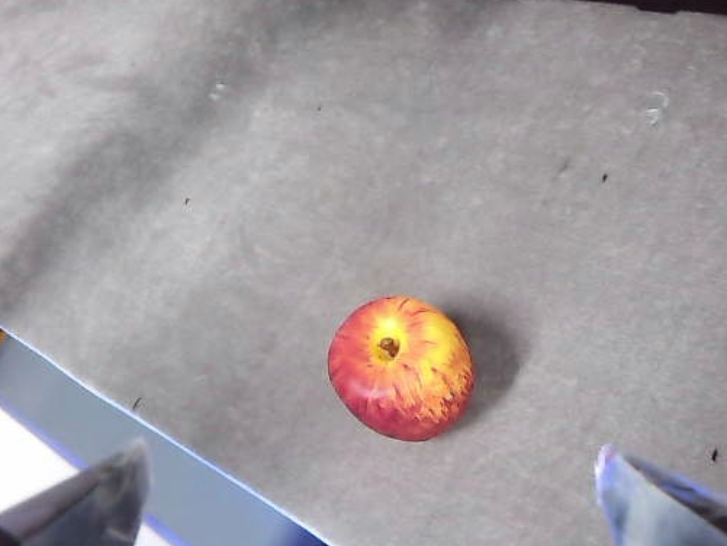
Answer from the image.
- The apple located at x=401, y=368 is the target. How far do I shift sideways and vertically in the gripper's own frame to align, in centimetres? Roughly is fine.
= right by 1 / down by 5
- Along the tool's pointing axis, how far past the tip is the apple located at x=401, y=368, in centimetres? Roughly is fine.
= 17
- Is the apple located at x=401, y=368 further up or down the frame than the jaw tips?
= up
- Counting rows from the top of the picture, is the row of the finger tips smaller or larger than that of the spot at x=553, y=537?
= smaller
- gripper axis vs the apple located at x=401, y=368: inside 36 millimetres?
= no
